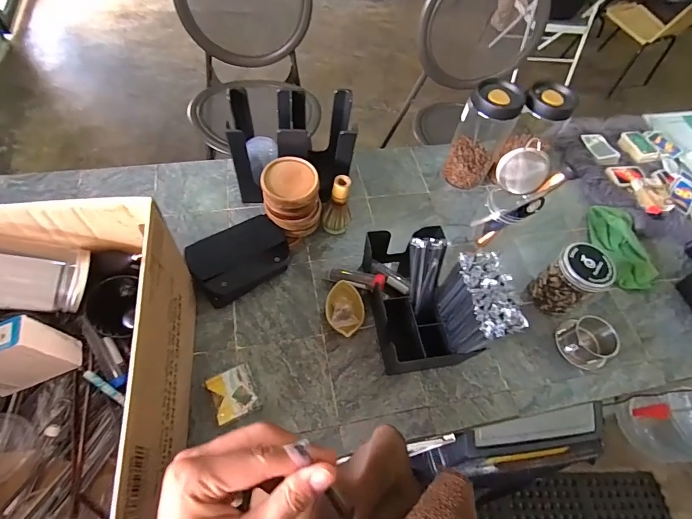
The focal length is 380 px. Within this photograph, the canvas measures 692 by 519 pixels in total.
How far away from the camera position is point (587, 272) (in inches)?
26.19

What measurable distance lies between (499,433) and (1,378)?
3.072 feet

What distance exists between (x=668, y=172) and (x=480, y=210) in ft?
1.83

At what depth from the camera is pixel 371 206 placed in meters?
0.87

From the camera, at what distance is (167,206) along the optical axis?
80.9 cm

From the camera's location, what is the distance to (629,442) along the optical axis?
1.63m

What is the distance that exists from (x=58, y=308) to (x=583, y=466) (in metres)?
1.89

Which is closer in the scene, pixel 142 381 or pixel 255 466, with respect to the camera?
pixel 255 466

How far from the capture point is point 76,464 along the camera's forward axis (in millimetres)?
504

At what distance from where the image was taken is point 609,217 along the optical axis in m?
0.87

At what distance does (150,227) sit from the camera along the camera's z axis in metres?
0.48

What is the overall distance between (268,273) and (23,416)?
0.41 m

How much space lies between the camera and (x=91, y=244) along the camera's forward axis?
0.56 m

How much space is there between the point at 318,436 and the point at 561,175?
611 millimetres

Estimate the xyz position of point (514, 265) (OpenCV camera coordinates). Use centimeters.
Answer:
(37.9, 1.2, 87.4)

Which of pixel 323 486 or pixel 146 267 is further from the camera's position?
pixel 146 267

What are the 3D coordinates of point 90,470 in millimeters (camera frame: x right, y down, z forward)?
(-332, 272, 510)

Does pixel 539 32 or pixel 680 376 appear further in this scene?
pixel 539 32

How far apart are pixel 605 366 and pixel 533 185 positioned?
36.9 cm

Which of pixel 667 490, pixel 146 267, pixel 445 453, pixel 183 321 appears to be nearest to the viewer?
pixel 146 267

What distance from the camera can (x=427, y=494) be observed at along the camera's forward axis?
29.4cm

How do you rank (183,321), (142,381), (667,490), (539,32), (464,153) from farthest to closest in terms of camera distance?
1. (667,490)
2. (539,32)
3. (464,153)
4. (183,321)
5. (142,381)

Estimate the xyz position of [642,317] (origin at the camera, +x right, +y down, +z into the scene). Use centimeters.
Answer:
(59.7, 11.4, 78.7)
